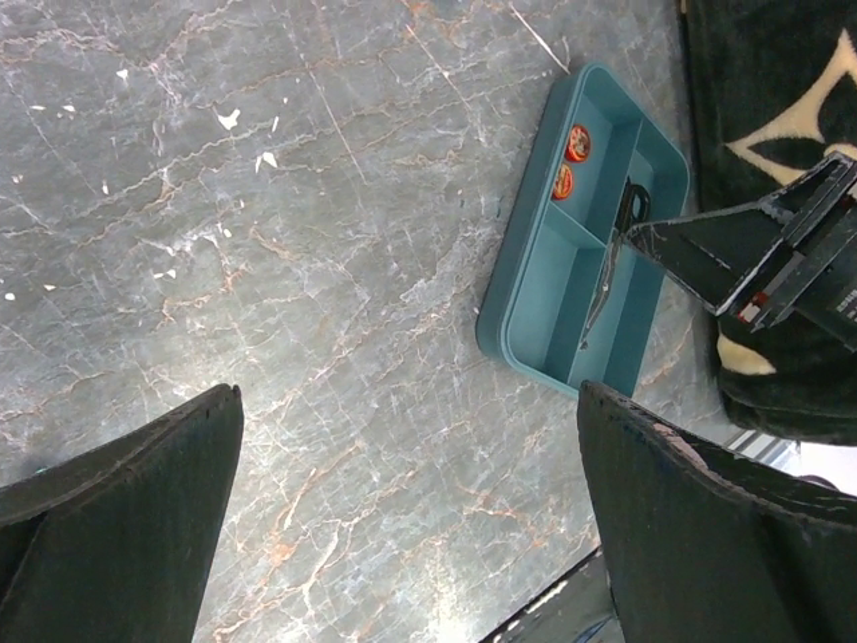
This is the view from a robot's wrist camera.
How far is the teal tray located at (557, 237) from the end of the gripper fingers?
1: 62.8 centimeters
2: 28.9 centimeters
2
